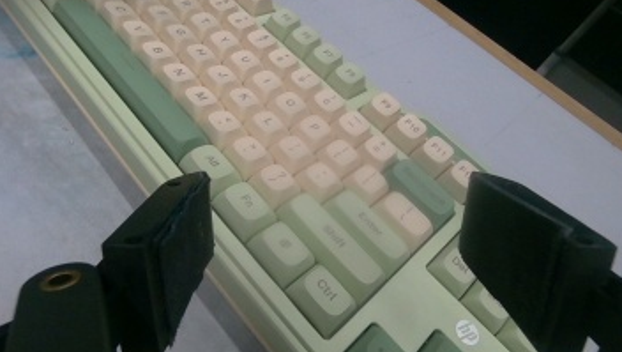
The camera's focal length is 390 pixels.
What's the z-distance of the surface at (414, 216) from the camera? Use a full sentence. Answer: The surface at (414, 216) appears at a camera distance of 174mm.
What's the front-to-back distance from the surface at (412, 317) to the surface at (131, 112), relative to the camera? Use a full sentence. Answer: The extra depth of the surface at (131, 112) over the surface at (412, 317) is 23mm.
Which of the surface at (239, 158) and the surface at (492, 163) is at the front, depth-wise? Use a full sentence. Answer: Comparing how far the surface at (239, 158) and the surface at (492, 163) are from the camera, the nearer is the surface at (239, 158).
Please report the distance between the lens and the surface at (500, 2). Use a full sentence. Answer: From the viewpoint of this photo, the surface at (500, 2) is 1533mm away.
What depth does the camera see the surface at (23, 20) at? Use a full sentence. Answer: The surface at (23, 20) sits 202mm from the camera.
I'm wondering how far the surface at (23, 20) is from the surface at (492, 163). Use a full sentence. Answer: The surface at (492, 163) and the surface at (23, 20) sit about 304mm from each other.
